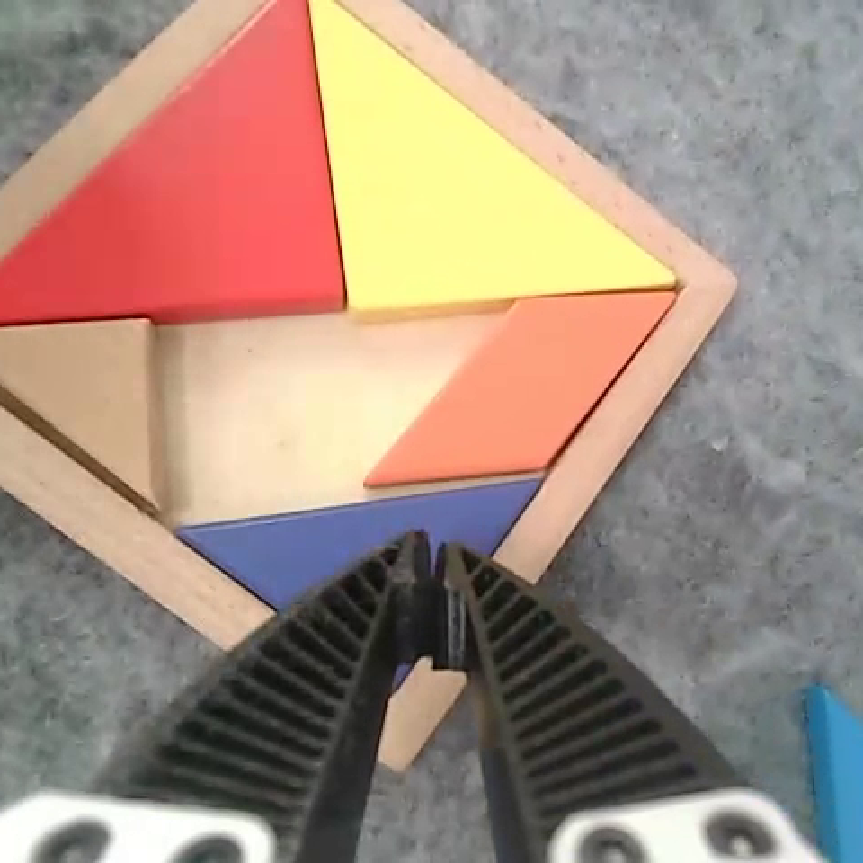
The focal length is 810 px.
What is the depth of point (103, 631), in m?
0.15
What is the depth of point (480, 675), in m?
0.10
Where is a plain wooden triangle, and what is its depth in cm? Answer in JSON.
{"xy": [72, 378], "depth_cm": 14.3}
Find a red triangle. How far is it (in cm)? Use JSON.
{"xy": [193, 209], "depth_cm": 15.2}
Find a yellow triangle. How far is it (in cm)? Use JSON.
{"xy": [441, 182], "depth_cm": 16.4}
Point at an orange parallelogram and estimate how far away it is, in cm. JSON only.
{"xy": [533, 382], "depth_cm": 16.1}
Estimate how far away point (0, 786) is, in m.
0.14
